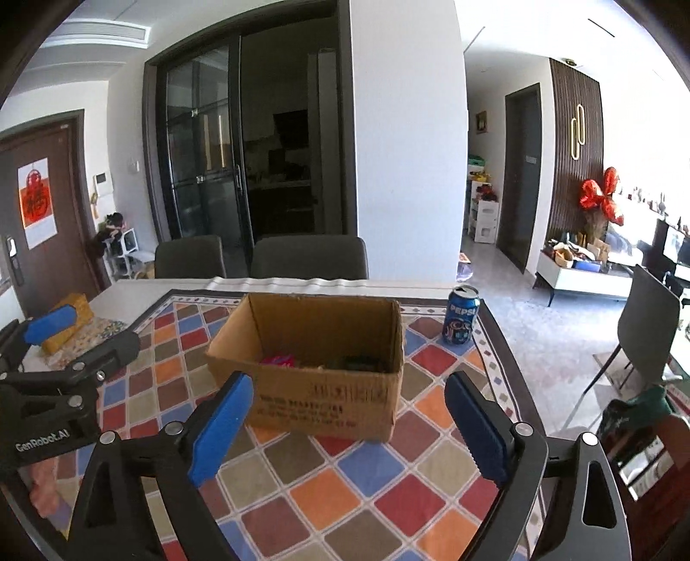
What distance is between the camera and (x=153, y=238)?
5.407 feet

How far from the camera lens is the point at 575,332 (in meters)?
1.519

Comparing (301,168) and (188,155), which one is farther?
(301,168)

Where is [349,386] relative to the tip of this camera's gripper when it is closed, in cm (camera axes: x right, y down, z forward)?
(0.0, 5.4, 13.1)

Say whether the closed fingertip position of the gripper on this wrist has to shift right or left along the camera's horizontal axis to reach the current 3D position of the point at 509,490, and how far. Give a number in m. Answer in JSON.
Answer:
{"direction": "right", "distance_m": 0.042}

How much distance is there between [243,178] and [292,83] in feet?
3.409

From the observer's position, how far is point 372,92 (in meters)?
1.049

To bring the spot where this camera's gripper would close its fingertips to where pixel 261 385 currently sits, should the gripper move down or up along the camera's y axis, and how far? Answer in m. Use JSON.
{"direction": "down", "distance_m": 0.064}

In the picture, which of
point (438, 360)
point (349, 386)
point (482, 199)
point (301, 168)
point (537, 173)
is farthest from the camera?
point (301, 168)

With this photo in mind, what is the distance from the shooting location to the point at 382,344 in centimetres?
40.7

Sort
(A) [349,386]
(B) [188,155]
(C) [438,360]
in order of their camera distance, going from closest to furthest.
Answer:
(A) [349,386], (C) [438,360], (B) [188,155]

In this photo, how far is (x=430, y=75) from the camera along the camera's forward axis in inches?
37.66

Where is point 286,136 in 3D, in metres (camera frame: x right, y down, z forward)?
(-0.849, -2.180, 3.057)

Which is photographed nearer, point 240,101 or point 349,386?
point 349,386

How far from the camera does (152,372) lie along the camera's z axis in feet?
1.414

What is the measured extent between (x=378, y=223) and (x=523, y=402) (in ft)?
3.986

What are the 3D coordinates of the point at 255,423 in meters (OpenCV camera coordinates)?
(-0.138, 0.186, 0.343)

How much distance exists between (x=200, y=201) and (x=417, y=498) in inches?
78.34

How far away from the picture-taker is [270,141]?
3106mm

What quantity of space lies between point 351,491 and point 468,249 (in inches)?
127.84

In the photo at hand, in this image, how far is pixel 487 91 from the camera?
251.8 cm

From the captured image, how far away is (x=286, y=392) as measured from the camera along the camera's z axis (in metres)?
0.282

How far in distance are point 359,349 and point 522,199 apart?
10.246 feet

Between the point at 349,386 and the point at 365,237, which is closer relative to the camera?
the point at 349,386

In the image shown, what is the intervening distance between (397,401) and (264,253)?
672mm

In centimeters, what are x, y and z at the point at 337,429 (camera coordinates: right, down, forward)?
(-1.5, 17.0, 31.3)

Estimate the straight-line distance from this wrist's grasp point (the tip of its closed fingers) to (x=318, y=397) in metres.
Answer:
0.168
